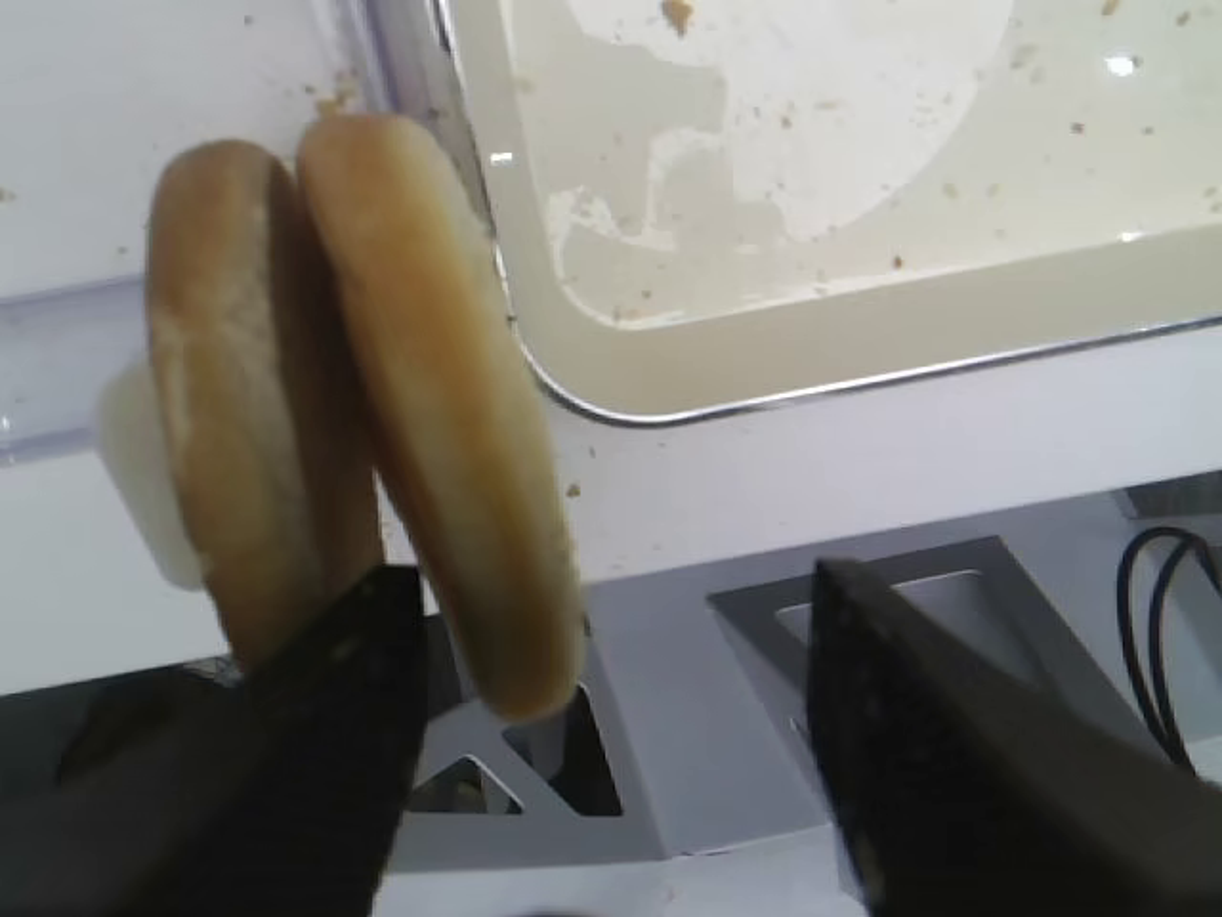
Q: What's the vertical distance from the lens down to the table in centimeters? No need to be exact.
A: 18 centimeters
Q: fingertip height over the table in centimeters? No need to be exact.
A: 9 centimeters
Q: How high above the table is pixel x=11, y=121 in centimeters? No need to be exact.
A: 0 centimeters
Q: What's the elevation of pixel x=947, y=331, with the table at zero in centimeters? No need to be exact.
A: 2 centimeters
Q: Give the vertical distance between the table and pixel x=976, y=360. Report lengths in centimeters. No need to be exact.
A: 3 centimeters
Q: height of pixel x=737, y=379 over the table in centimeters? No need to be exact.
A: 2 centimeters
